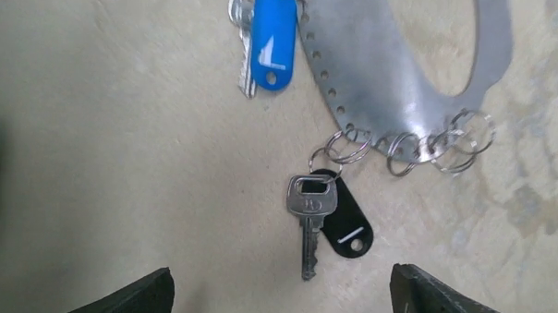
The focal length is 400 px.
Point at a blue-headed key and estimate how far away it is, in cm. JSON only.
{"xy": [274, 24], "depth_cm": 18.3}
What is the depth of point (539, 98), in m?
0.223
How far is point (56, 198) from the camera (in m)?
0.179
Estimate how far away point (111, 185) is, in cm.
18.3
